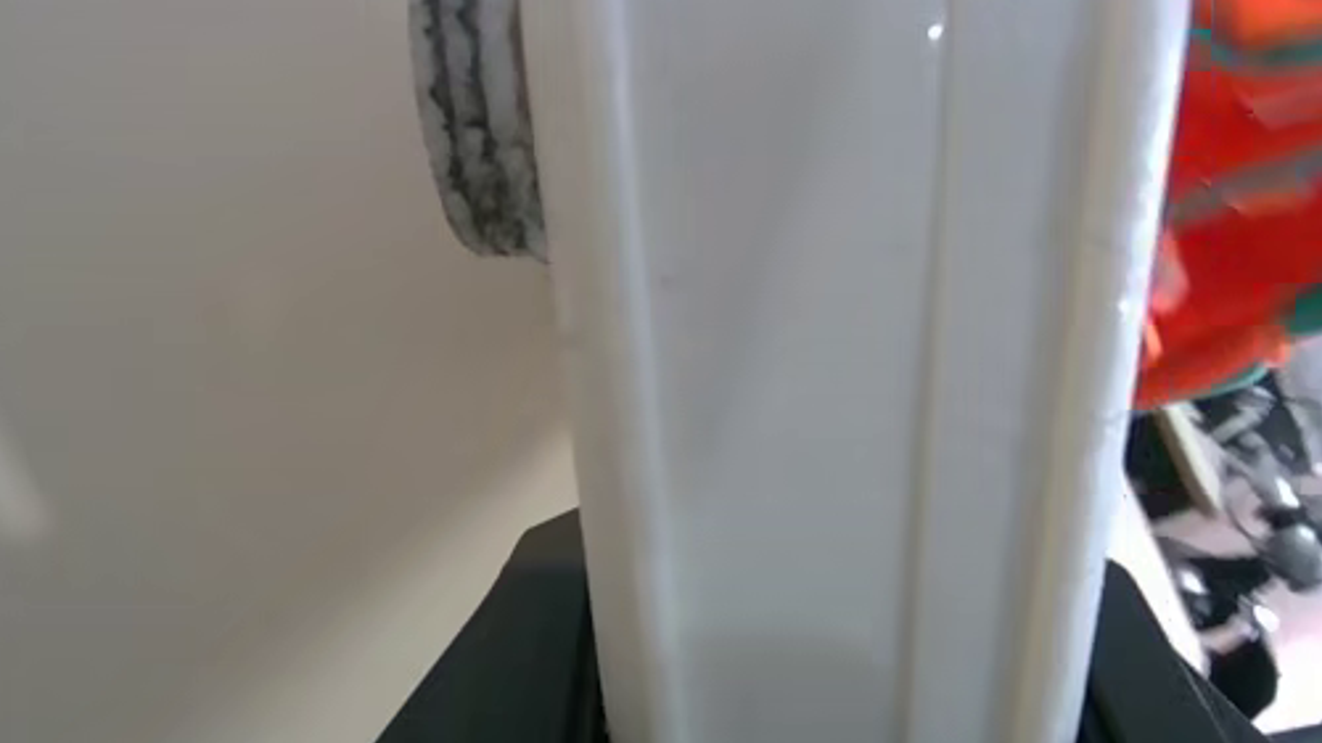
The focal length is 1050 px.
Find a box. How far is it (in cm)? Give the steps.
Pixel: (863, 403)
Edge pixels: (575, 442), (1122, 442)
Span in the image = 1122 - 575 = 547 px
True span ≈ 3.0 cm
Depth = focal length * true span / span in the image = 1050 * 3.0 / 547 = 5.8 cm
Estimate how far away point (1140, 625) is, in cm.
7.1
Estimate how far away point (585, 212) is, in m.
0.057
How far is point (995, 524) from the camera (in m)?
0.057
